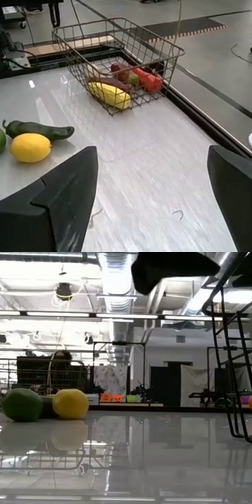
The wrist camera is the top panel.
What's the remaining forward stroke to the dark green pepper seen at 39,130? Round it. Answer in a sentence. It's 33 cm.
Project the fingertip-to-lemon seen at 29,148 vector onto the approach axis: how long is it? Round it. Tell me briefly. Close to 28 cm.
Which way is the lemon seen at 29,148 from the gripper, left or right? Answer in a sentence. That's left.
